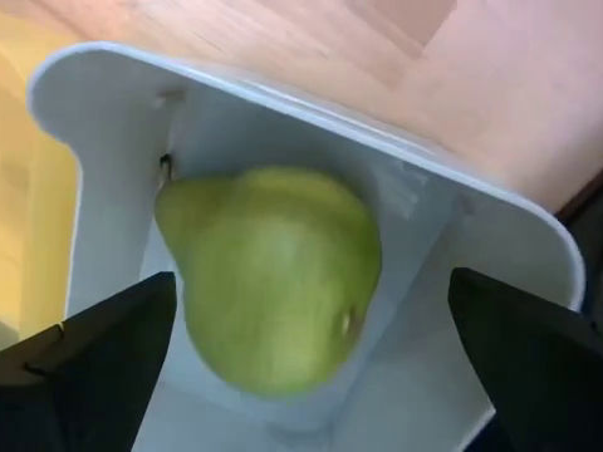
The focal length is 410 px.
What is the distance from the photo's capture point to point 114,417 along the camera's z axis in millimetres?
74

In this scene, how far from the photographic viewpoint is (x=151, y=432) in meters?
0.223

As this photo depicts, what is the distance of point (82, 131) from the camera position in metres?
0.116

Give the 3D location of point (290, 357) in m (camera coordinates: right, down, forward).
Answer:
(-0.004, 0.042, 0.131)

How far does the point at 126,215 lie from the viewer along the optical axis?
0.541ft

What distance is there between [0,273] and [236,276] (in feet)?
0.578

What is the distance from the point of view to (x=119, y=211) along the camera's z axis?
0.521ft

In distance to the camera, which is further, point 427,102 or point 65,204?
point 65,204

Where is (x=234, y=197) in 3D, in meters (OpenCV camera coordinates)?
(-0.023, -0.010, 0.140)

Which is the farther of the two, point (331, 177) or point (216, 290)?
point (331, 177)

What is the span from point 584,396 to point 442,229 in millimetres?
109

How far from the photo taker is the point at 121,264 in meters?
0.179

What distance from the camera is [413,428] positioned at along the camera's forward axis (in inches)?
5.96

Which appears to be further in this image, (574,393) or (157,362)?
(157,362)

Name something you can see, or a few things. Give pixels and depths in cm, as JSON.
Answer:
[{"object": "green pear", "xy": [268, 283], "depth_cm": 12.8}]

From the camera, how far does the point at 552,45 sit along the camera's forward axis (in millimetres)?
147

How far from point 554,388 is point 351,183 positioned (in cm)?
11.1

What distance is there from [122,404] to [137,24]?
147mm
